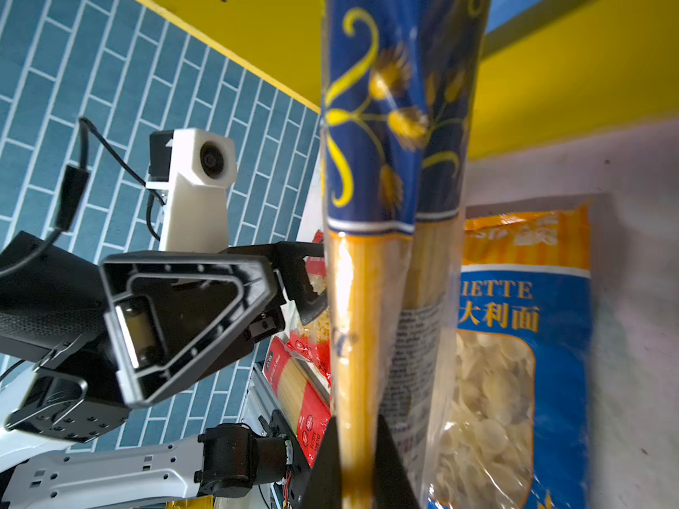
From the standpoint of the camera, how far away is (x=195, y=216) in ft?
0.561

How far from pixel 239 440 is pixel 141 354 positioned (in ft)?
1.298

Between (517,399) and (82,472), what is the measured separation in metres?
0.469

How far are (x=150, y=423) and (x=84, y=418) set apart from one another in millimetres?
595

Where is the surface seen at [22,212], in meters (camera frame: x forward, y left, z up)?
(0.544, 0.564, 0.069)

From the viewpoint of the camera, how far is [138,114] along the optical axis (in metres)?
0.617

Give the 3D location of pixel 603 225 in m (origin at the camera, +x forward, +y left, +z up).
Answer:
(0.205, -0.196, 0.021)

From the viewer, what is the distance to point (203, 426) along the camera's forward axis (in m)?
0.722

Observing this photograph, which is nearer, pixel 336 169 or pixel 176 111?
pixel 336 169

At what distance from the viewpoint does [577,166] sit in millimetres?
230

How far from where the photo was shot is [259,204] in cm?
74.6

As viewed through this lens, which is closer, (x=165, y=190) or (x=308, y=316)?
(x=165, y=190)

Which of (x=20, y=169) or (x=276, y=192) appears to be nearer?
(x=20, y=169)

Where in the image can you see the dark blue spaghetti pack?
(379, 221)

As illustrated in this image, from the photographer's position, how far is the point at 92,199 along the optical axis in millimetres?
590

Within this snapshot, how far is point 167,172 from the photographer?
168 millimetres

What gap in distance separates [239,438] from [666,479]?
0.461m

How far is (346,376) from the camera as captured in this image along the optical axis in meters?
0.064
